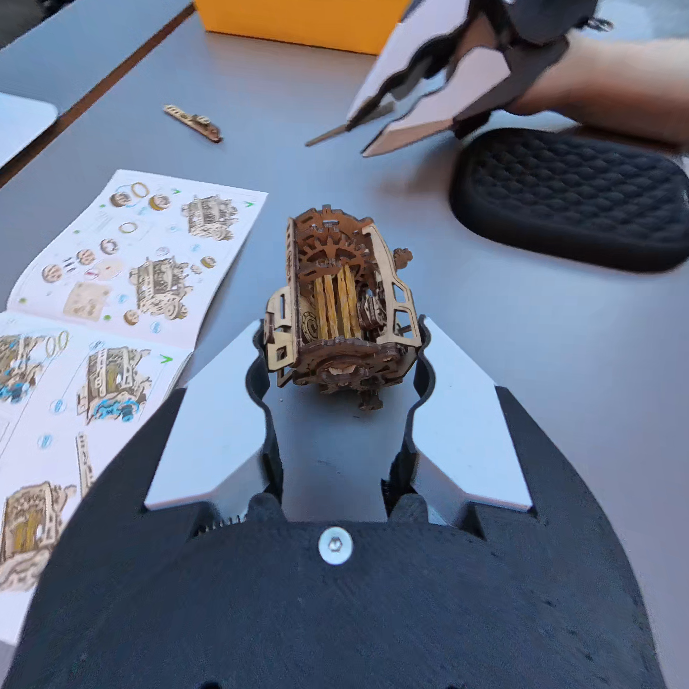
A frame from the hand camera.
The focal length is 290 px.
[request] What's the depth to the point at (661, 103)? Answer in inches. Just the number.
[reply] 9.6
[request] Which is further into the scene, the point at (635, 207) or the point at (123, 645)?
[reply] point at (635, 207)
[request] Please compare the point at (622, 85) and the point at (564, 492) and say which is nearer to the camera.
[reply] point at (564, 492)
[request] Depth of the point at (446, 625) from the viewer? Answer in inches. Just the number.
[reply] 1.6
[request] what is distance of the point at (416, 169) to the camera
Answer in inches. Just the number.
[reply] 10.4
